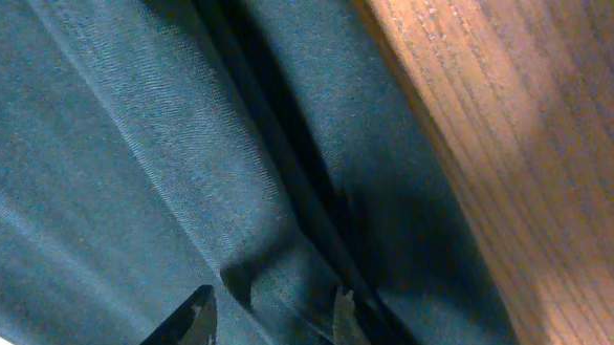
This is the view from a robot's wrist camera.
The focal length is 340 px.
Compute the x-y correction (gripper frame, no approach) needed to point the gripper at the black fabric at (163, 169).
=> Move 3.1 centimeters to the left and 3.7 centimeters up.
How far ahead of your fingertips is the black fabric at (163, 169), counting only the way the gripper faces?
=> Roughly 1.6 centimeters ahead of the tips.
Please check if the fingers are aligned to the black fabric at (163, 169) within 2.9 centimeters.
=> No.
